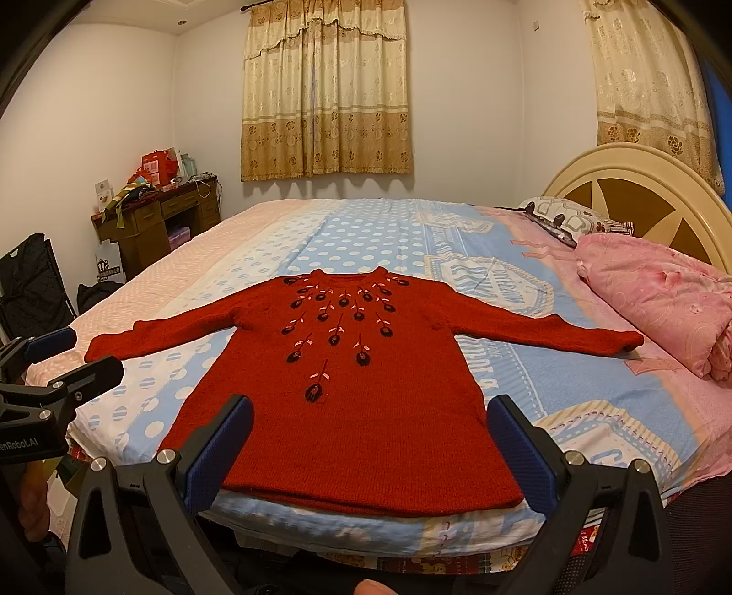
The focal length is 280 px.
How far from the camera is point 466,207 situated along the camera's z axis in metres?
1.39

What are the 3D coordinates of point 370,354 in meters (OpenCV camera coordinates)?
(0.003, 0.052, 0.392)

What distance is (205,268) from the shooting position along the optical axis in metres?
0.71

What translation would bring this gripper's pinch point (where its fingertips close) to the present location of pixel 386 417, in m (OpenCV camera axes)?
(0.018, 0.070, 0.156)

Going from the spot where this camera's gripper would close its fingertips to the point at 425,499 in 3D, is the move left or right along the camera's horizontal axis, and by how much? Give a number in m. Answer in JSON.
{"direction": "right", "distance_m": 0.046}

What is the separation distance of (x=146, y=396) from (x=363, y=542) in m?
0.35

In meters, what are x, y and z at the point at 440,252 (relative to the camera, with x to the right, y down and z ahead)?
(0.204, -0.180, 0.768)

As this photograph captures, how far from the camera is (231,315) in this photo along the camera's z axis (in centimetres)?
47.6

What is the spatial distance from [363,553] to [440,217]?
1.15m

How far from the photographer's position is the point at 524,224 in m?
1.11

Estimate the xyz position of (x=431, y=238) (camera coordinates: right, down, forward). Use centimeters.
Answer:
(20.3, -25.4, 87.7)

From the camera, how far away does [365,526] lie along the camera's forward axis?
0.19 meters

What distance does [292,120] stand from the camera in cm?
187.1

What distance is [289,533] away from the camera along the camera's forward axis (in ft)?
0.64

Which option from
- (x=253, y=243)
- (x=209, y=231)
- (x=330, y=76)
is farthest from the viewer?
(x=330, y=76)

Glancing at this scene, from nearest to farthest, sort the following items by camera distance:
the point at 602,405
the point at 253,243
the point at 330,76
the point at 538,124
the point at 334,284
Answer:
1. the point at 602,405
2. the point at 334,284
3. the point at 253,243
4. the point at 538,124
5. the point at 330,76

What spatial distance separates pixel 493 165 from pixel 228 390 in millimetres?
2467

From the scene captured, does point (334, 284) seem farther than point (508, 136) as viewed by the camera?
No

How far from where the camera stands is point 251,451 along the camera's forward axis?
0.24 metres

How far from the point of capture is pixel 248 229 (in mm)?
1031

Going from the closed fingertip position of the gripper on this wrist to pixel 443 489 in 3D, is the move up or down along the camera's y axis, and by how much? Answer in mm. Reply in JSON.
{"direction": "down", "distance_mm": 110}

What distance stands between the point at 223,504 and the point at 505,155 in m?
2.63

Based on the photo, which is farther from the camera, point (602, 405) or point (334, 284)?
point (334, 284)

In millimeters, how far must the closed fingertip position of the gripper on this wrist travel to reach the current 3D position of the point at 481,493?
158

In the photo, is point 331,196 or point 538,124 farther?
point 331,196

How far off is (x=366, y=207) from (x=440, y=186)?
3.909ft

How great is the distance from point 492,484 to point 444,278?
50.0 cm
